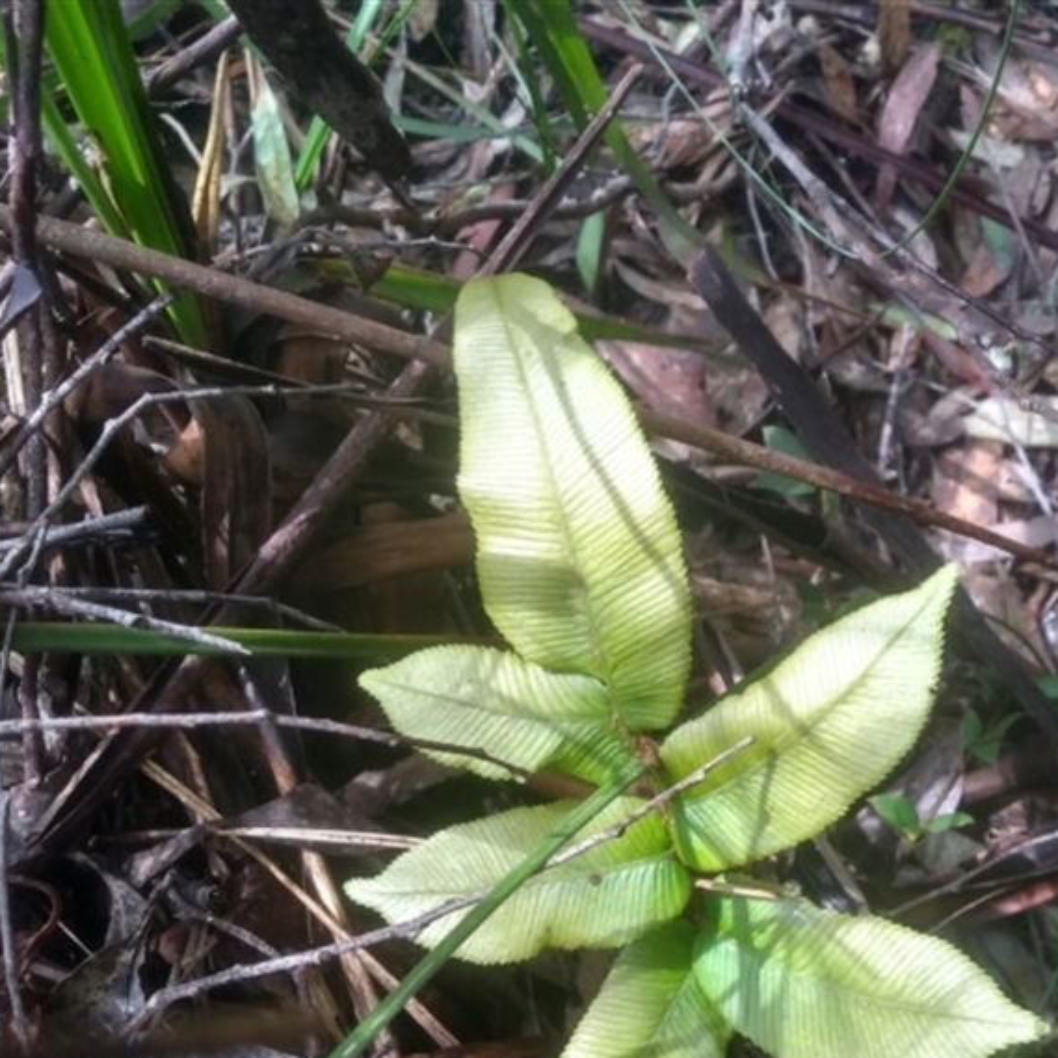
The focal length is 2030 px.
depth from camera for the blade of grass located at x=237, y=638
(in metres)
Approximately 0.46 metres.
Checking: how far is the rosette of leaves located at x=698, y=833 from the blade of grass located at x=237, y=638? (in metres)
Approximately 0.12 metres.
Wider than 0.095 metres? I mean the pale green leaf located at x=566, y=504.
No.
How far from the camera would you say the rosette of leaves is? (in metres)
Approximately 0.48 metres.
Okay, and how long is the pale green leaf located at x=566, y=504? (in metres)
Approximately 0.11 metres.
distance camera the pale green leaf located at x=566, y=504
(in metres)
Approximately 0.47 metres.
